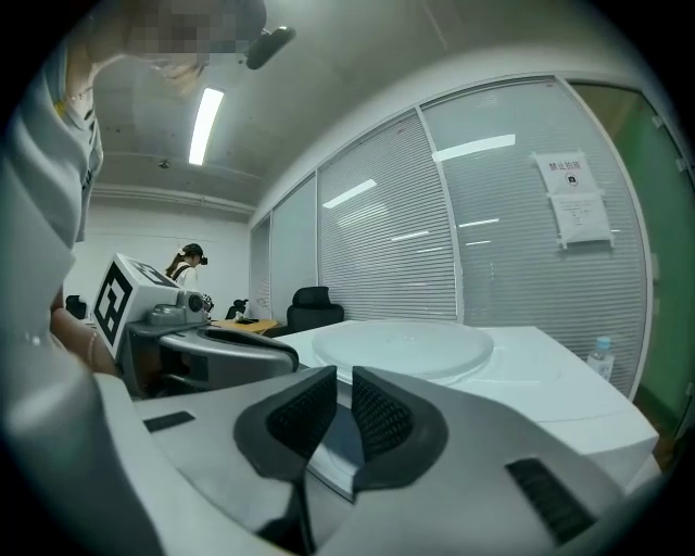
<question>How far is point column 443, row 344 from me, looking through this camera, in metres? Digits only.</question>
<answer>0.219</answer>
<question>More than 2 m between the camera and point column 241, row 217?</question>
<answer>Yes</answer>
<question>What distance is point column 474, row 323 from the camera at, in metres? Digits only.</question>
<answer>0.662</answer>
